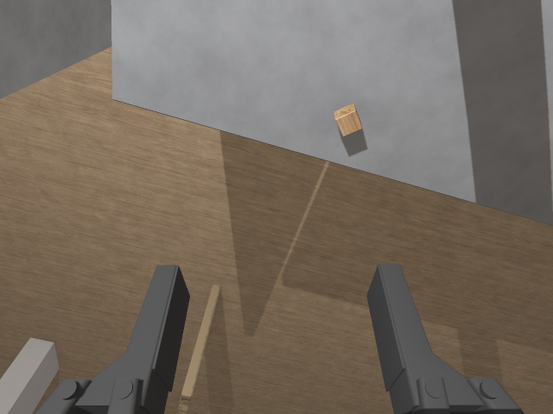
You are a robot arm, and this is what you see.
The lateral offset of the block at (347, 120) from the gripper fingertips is 3 in right.
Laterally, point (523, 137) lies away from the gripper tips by 11 in right.
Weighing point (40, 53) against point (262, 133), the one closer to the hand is point (262, 133).
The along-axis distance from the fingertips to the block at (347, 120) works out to 10 in.
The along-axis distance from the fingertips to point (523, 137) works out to 10 in.
